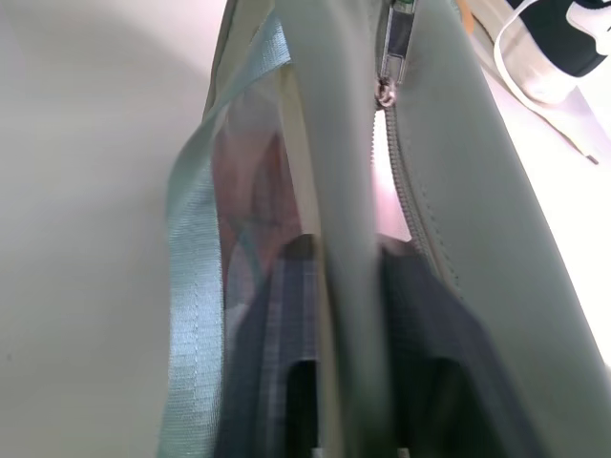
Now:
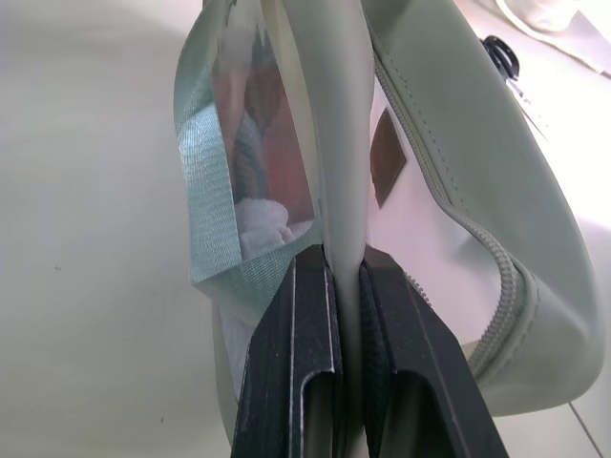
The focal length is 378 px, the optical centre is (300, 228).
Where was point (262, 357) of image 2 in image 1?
on the gripper
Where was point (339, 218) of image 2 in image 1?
moved
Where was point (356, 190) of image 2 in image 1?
moved
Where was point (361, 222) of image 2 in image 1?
moved
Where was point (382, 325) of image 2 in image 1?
on the gripper
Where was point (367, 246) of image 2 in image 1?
on the gripper
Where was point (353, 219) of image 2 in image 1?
moved
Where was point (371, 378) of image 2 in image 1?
on the gripper
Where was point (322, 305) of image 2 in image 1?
on the gripper
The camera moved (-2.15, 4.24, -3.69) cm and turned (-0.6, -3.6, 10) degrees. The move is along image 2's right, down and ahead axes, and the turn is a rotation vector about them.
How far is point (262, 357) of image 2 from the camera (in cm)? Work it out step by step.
Match in image 1: it moves with the camera, so can't triangulate
Depth ~ 6.1 cm
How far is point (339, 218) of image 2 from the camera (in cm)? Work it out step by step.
Match in image 1: it moved, so can't triangulate
Depth ~ 8.1 cm
